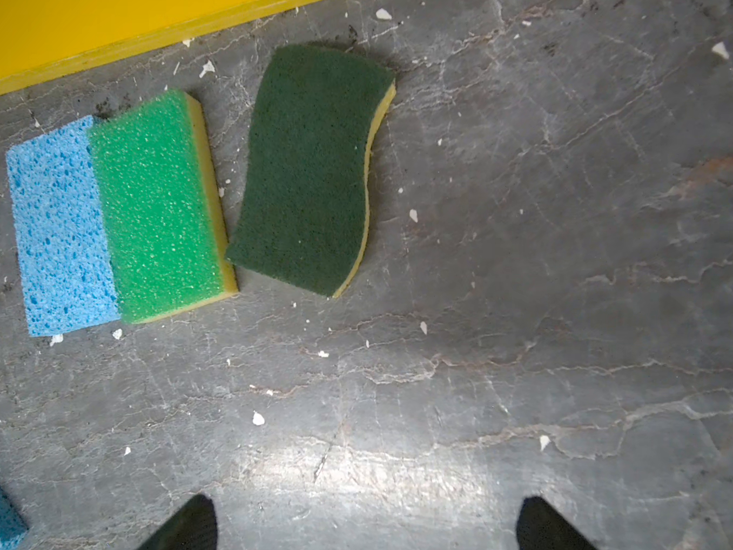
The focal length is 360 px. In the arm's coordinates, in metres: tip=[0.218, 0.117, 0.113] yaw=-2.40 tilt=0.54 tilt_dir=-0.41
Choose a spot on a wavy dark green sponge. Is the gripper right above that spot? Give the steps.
Wavy dark green sponge: at (324, 93)
Spot straight below the gripper: (411, 410)
Error right in the picture ≈ -0.040 m
Error up in the picture ≈ 0.152 m
Picture right, in the arm's axes = (cos(yaw), sin(yaw)) = (cos(-2.40), sin(-2.40)) = (-0.737, -0.675)
Picture up, in the arm's axes = (-sin(yaw), cos(yaw)) = (0.675, -0.737)
Move = error right × picture right + error up × picture up = -0.040 × (-0.737, -0.675) + 0.152 × (0.675, -0.737) = (0.132, -0.085) m
Goal = tip + move = (0.218, 0.117) + (0.132, -0.085) = (0.350, 0.032) m
Distance to move = √(0.132² + (-0.085)²) = 0.157 m
Lined up (within 0.02 m)? 0.157 ≥ 0.02, so no
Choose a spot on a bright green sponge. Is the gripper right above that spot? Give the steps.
Bright green sponge: at (151, 152)
Spot straight below the gripper: (411, 410)
Error right in the picture ≈ -0.147 m
Error up in the picture ≈ 0.136 m
Picture right, in the arm's axes = (cos(yaw), sin(yaw)) = (cos(-2.40), sin(-2.40)) = (-0.737, -0.675)
Picture up, in the arm's axes = (-sin(yaw), cos(yaw)) = (0.675, -0.737)
Move = error right × picture right + error up × picture up = -0.147 × (-0.737, -0.675) + 0.136 × (0.675, -0.737) = (0.200, -0.001) m
Goal = tip + move = (0.218, 0.117) + (0.200, -0.001) = (0.418, 0.116) m
Distance to move = √(0.200² + (-0.001)²) = 0.200 m
Lined up (within 0.02 m)? 0.200 ≥ 0.02, so no
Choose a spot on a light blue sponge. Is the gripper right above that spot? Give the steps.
Light blue sponge: at (58, 215)
Spot straight below the gripper: (411, 410)
Error right in the picture ≈ -0.225 m
Error up in the picture ≈ 0.108 m
Picture right, in the arm's axes = (cos(yaw), sin(yaw)) = (cos(-2.40), sin(-2.40)) = (-0.737, -0.675)
Picture up, in the arm's axes = (-sin(yaw), cos(yaw)) = (0.675, -0.737)
Move = error right × picture right + error up × picture up = -0.225 × (-0.737, -0.675) + 0.108 × (0.675, -0.737) = (0.239, 0.072) m
Goal = tip + move = (0.218, 0.117) + (0.239, 0.072) = (0.457, 0.189) m
Distance to move = √(0.239² + 0.072²) = 0.250 m
Lined up (within 0.02 m)? 0.250 ≥ 0.02, so no
